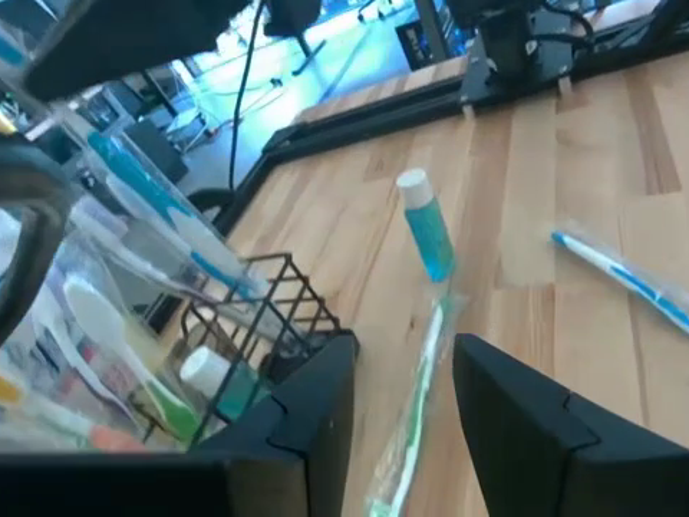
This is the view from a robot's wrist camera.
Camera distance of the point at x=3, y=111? Depth: 117.2 inches.
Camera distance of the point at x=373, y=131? Depth: 24.5 inches.
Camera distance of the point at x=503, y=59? Depth: 20.0 inches.
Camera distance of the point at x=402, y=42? Depth: 90.6 inches.
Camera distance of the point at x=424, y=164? Depth: 20.4 inches.
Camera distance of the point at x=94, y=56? Depth: 8.0 inches.
